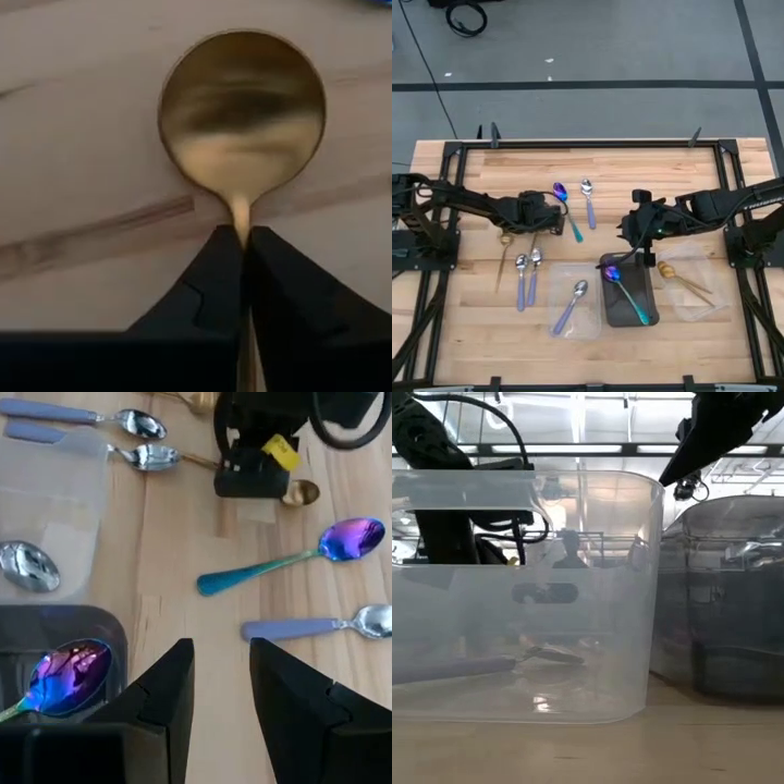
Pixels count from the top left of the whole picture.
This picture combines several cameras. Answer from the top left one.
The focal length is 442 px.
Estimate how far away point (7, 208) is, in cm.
11.0
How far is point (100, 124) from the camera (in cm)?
11.4
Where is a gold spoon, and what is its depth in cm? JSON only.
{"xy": [241, 109], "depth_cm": 10.7}
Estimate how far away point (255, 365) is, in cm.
10.6
